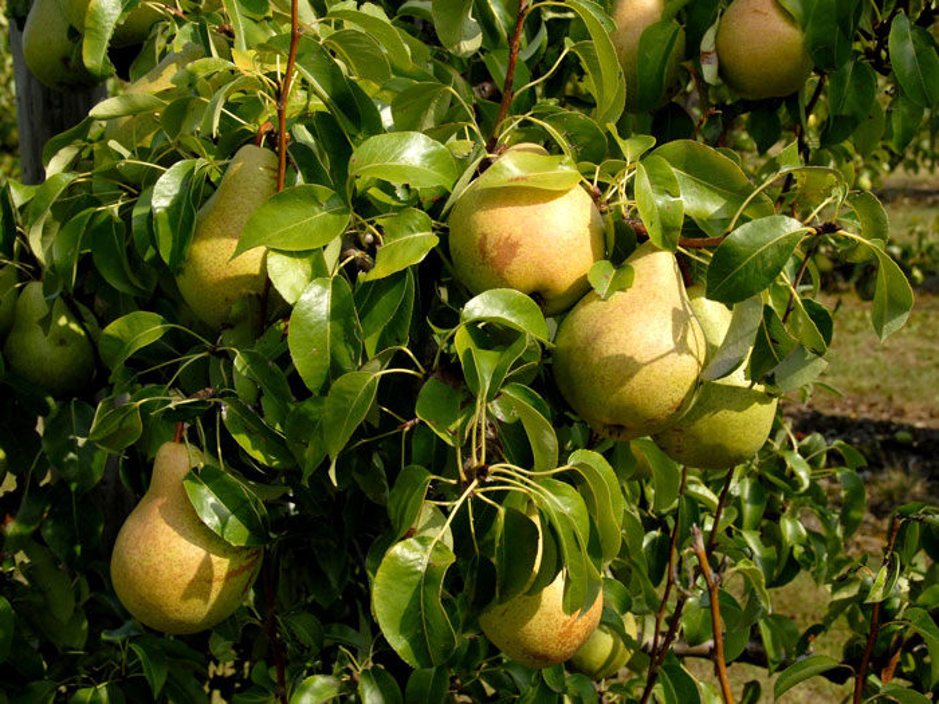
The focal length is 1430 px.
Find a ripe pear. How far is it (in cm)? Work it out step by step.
Location: (632, 352)
Opposite edges: (602, 435), (667, 252)
Size in pixels = √((667 - 602)² + (435 - 252)²) = 194 px
Real size ≈ 10.3 cm
Depth = focal length · real size / size in pixels = 1430 · 10.3 / 194 = 75.9 cm
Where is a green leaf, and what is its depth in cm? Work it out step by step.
Location: (415, 601)
Opposite edges: (409, 538), (420, 667)
Size in pixels = √((420 - 409)² + (667 - 538)²) = 129 px
Real size ≈ 6.5 cm
Depth = focal length · real size / size in pixels = 1430 · 6.5 / 129 = 72.1 cm
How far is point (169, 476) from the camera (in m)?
0.821
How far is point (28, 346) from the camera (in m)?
0.926
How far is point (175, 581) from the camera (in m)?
0.796
